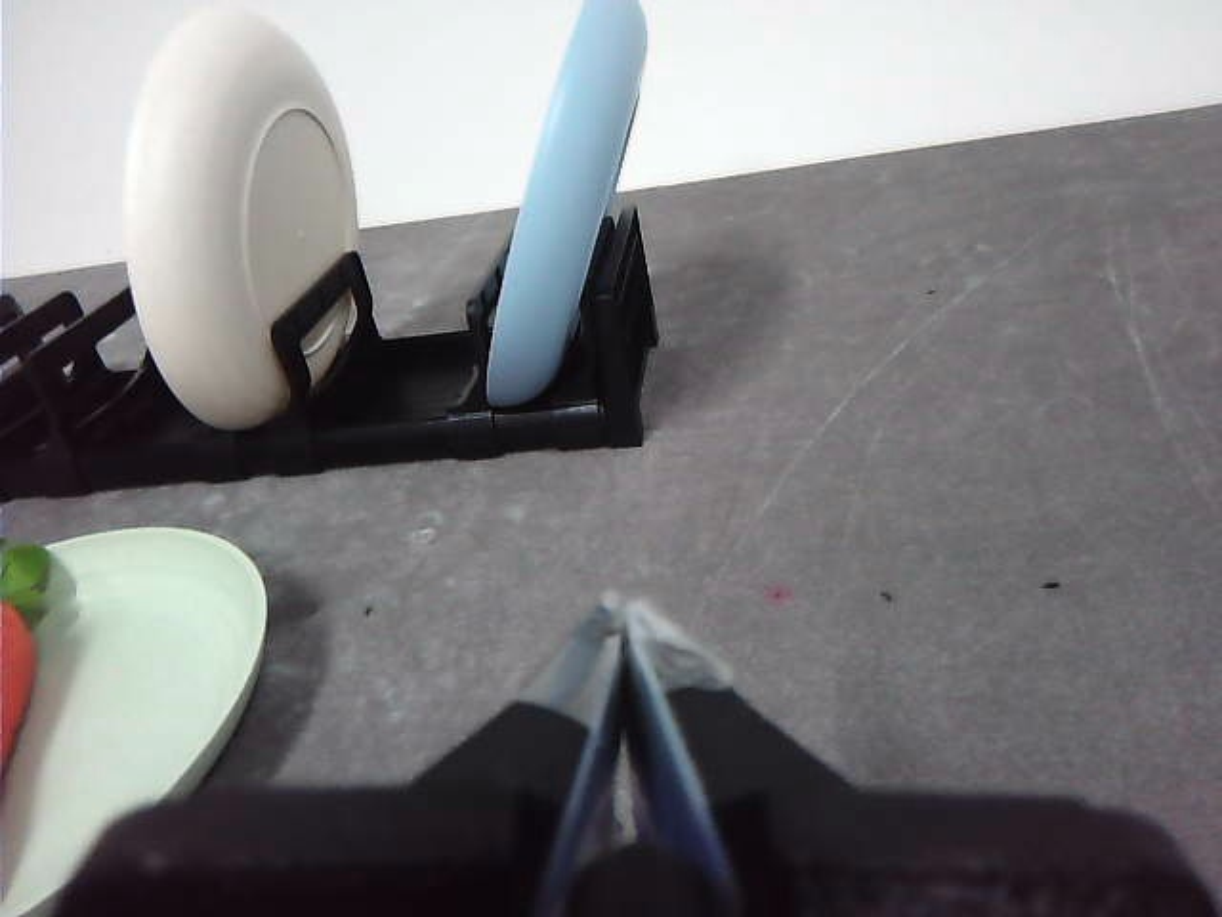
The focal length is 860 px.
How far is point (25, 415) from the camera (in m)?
0.456
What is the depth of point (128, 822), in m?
0.055
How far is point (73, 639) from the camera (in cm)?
35.6
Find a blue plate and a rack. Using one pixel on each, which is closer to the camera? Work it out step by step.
Blue plate: at (579, 157), depth ≈ 31.4 cm
Rack: at (86, 428), depth ≈ 45.8 cm
Comparison: 31.4 < 45.8
Closer: blue plate
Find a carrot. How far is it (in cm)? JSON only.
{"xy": [20, 660], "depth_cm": 32.2}
